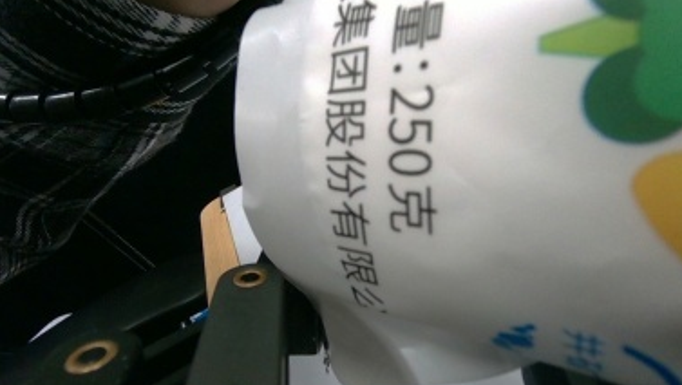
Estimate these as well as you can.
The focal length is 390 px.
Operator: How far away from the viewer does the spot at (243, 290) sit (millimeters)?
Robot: 77 mm
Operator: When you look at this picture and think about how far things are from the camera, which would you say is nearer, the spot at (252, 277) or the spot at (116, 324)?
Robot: the spot at (252, 277)
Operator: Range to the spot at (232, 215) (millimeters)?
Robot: 417 mm
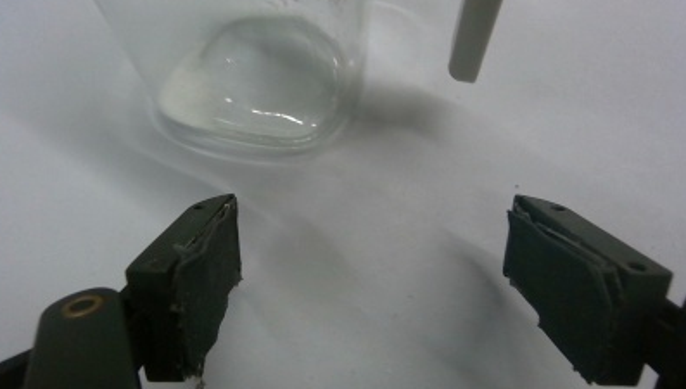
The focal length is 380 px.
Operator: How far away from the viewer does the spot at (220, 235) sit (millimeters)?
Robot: 77 mm
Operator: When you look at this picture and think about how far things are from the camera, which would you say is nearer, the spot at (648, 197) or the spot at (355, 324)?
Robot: the spot at (355, 324)
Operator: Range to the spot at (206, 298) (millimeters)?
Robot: 70 mm
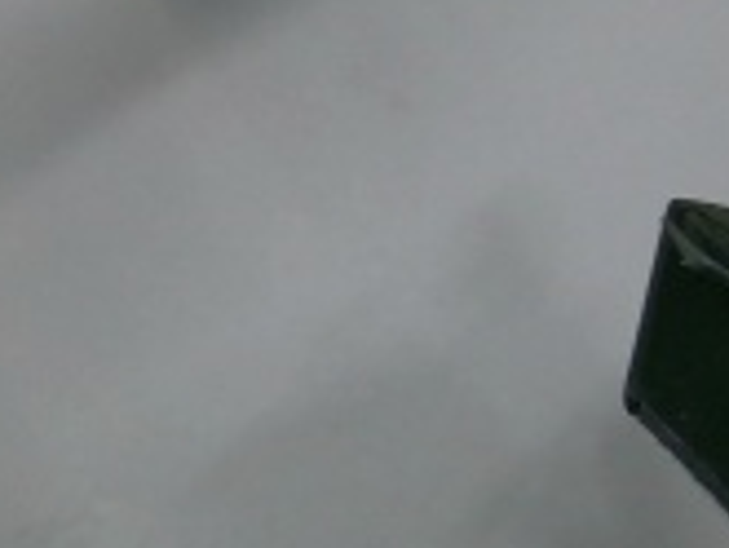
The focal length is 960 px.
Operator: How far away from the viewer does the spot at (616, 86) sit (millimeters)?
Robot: 147 mm
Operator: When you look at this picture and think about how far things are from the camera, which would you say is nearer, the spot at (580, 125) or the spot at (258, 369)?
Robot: the spot at (258, 369)
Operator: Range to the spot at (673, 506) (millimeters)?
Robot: 119 mm
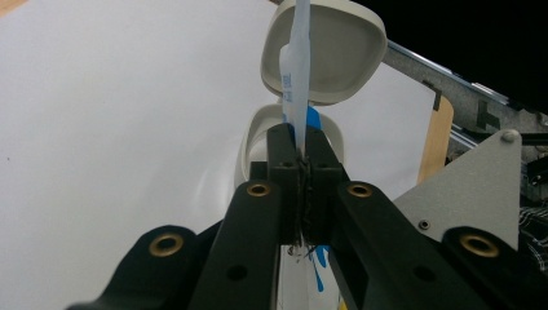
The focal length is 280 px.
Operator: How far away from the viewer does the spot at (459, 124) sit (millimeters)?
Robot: 1303 mm
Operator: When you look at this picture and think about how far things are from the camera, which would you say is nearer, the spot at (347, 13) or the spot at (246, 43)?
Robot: the spot at (347, 13)
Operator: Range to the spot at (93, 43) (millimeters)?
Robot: 320 mm
